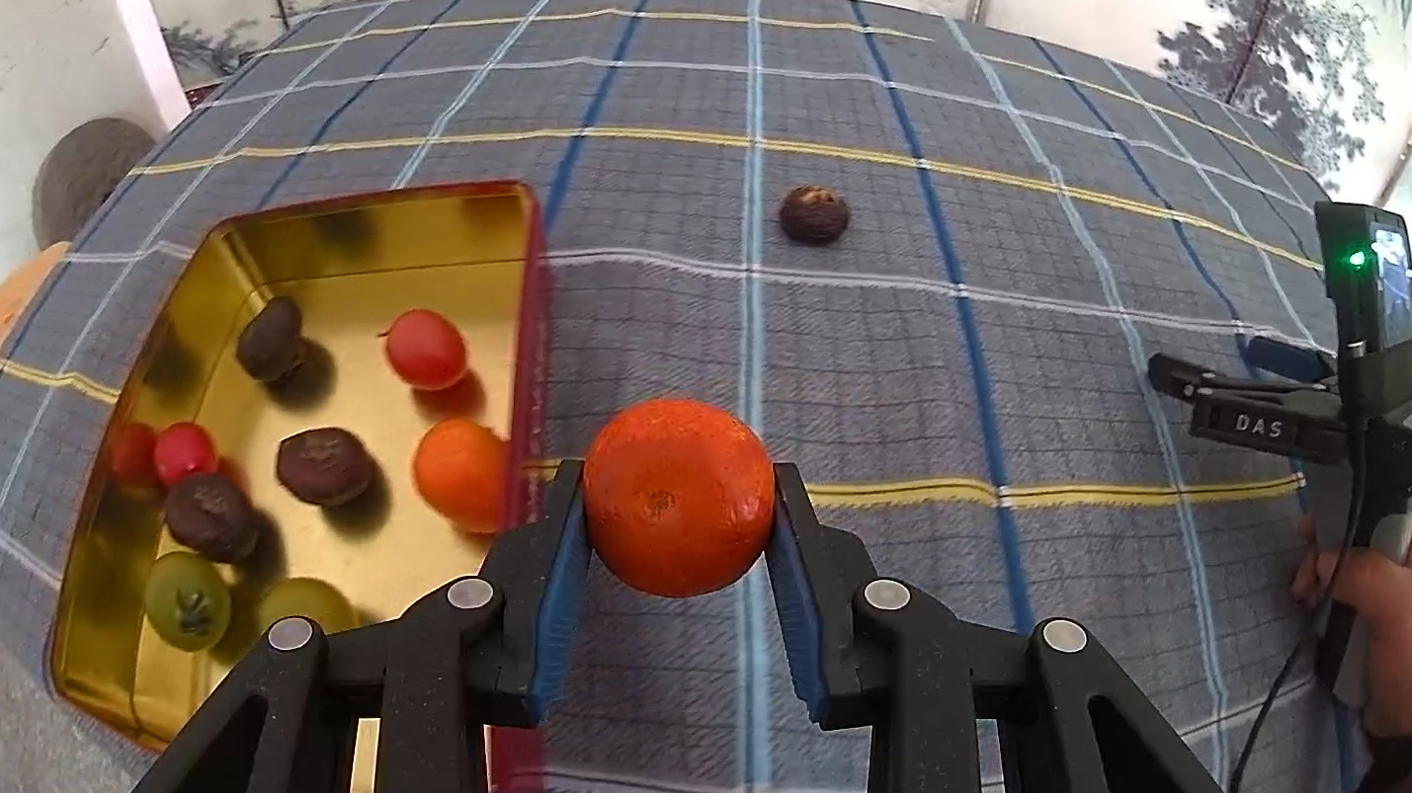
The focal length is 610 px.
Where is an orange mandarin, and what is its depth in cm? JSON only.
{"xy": [678, 492], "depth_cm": 9.4}
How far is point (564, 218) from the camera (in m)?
0.304
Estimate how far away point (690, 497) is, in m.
0.093
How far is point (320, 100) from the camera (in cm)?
41.7
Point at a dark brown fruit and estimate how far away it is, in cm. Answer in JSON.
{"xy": [813, 215], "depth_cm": 28.2}
